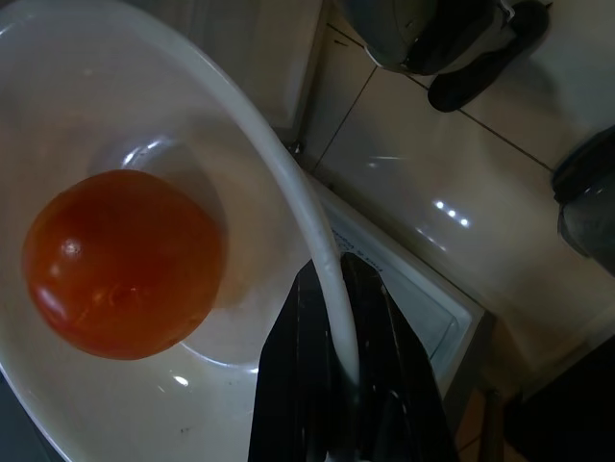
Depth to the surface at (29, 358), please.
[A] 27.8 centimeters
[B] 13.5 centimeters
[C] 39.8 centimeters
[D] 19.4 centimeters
[B]
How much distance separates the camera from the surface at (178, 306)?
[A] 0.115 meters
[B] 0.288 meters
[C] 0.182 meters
[A]
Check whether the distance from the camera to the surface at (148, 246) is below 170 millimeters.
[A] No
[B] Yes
[B]
